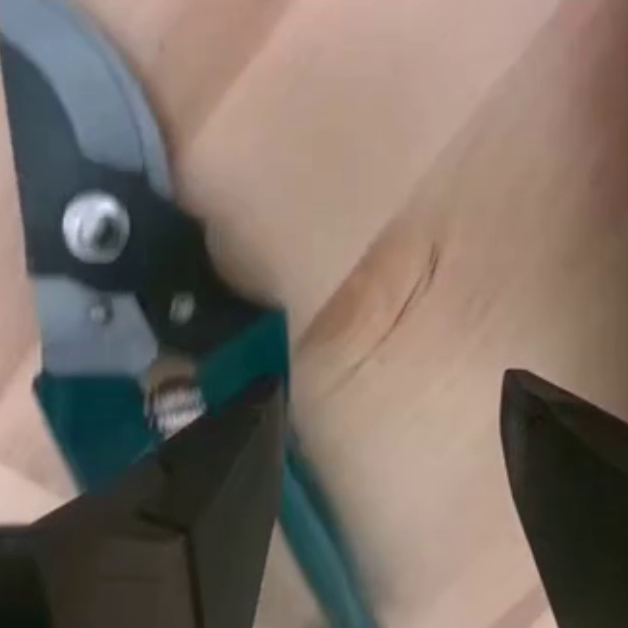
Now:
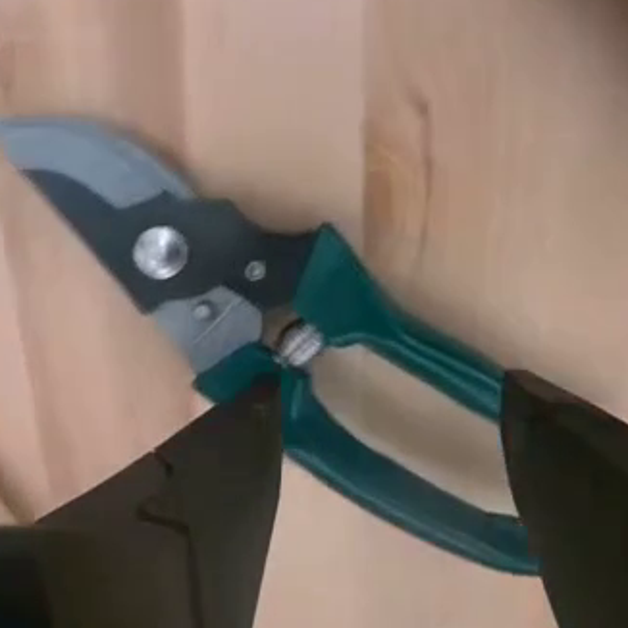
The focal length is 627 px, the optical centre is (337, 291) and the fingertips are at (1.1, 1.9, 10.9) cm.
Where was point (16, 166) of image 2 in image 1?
out of view
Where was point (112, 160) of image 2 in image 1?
[108, 88]
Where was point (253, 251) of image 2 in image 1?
[189, 281]
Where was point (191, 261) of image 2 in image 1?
[122, 257]
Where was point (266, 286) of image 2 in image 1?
[180, 332]
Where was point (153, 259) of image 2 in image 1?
[81, 226]
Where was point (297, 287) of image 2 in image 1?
[212, 350]
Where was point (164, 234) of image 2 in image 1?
[112, 208]
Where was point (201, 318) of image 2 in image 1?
[91, 320]
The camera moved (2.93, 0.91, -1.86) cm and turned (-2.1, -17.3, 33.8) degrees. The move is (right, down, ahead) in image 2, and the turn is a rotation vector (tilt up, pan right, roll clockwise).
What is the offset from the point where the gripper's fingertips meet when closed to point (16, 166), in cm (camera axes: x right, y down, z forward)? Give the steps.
In image 1: out of view, so can't triangulate
Estimated depth ≈ 14.1 cm
Right of the camera = (x - centre x) × depth / focal length = (16 - 337) × 14.1 / 627 = -7.2 cm
Down from the camera = (y - centre y) × depth / focal length = (166 - 291) × 14.1 / 627 = -2.8 cm
Offset = (right, down, depth) - fingertips = (-7.2, -2.8, 14.1) - (1.1, 1.9, 10.9) = (-8.3, -4.7, 3.2) cm
Is that point where the fingertips would close? no
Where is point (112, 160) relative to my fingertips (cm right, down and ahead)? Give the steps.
In image 1: (108, 88)
Lens distortion: small
Without the rotation = (108, 88) rotated by (2.1, 17.3, -33.8) degrees = (222, 180)
Shift in x = 222 - 112 = 110 px
Pixels from centre = 222 - 337 = -115 px
Depth = (focal length × move right - pixels from centre × move ahead) / shift = (627 × 2.93 - (-115) × (-1.86)) / 110 = (1837.11 - 213.9) / 110 = 1623.21 / 110 = 14.8 cm
Right of the camera = (x - centre x) × depth / focal length = (112 - 337) × 14.8 / 627 = -5.3 cm
Down from the camera = (y - centre y) × depth / focal length = (160 - 291) × 14.8 / 627 = -3.1 cm
Offset = (right, down, depth) - fingertips = (-5.3, -3.1, 14.8) - (1.1, 1.9, 10.9) = (-6.4, -5.0, 3.9) cm
Is that point where the fingertips would close? no
